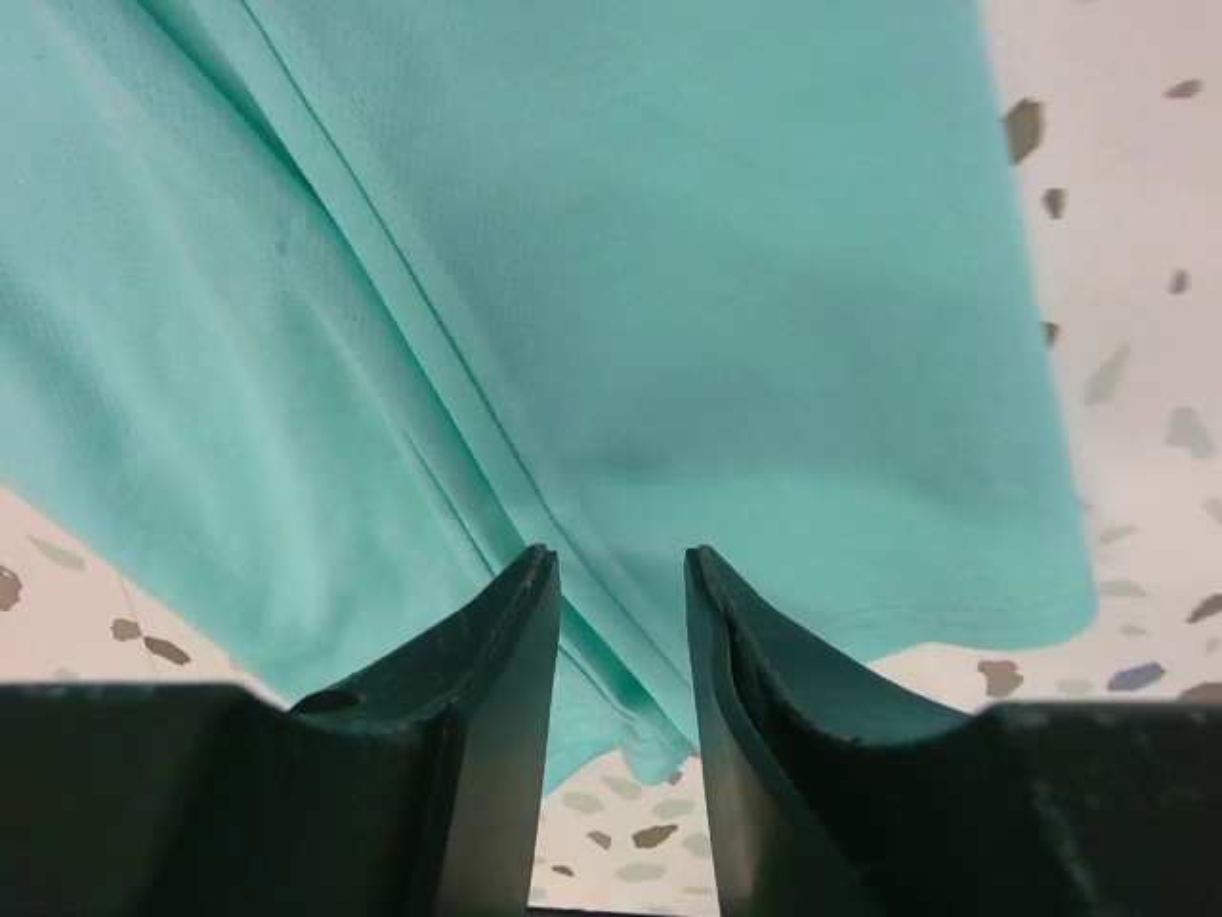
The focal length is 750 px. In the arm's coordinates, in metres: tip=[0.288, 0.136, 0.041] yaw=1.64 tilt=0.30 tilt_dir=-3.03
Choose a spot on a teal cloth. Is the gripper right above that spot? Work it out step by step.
Teal cloth: pixel (392, 291)
Spot straight below the gripper: (622, 468)
Gap right in the image: about -0.046 m
Gap up in the image: about 0.043 m
Image right, in the arm's axes = (cos(yaw), sin(yaw)) = (cos(1.64), sin(1.64)) = (-0.069, 0.998)
Image up, in the arm's axes = (-sin(yaw), cos(yaw)) = (-0.998, -0.069)
Move = gap right * image right + gap up * image up = -0.046 * (-0.069, 0.998) + 0.043 * (-0.998, -0.069) = (-0.040, -0.049) m
Goal = tip + move = (0.288, 0.136) + (-0.040, -0.049) = (0.248, 0.087) m
Length of the move = sqrt((-0.040)^2 + (-0.049)^2) = 0.063 m
Lined up (within 0.02 m)? 0.063 >= 0.02, so no
